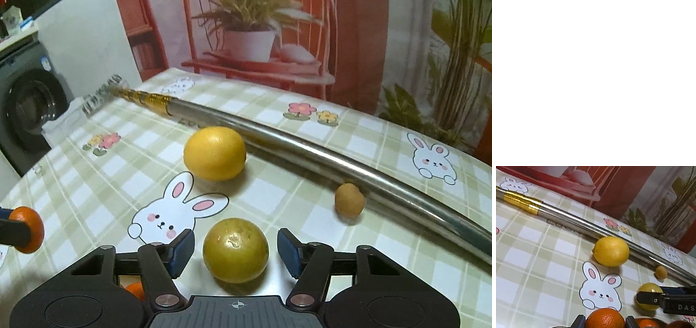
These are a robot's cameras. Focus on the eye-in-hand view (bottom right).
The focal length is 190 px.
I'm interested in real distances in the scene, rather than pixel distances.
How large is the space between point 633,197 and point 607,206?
0.101 meters

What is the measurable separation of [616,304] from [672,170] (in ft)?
1.805

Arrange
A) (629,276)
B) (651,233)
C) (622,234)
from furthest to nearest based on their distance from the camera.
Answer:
1. (651,233)
2. (622,234)
3. (629,276)

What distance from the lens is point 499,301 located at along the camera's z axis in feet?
0.623

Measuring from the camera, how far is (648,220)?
2.415 ft

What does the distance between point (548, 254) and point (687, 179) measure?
596 millimetres

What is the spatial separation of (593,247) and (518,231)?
140 mm

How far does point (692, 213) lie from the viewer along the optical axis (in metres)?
0.706

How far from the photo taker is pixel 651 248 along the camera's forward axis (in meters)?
0.475

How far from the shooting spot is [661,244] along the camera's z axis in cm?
53.7

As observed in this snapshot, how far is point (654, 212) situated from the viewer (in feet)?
2.337

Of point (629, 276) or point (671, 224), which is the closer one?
point (629, 276)

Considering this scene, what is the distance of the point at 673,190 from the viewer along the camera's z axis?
0.650 m

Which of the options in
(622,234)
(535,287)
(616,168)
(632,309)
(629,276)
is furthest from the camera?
(616,168)

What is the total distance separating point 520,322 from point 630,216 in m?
0.620

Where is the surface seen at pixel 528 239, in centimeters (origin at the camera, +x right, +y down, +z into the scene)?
(-10.9, -1.4, 28.9)

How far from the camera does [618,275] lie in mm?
327

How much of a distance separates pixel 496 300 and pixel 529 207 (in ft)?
0.648

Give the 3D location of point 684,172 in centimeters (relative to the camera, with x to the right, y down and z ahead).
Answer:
(31.9, -28.6, 60.2)

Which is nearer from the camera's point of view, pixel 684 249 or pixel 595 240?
pixel 595 240

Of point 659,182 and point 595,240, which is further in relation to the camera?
point 659,182

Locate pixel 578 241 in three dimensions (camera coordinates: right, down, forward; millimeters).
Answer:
(-32, -11, 345)

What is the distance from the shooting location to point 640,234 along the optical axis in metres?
0.517
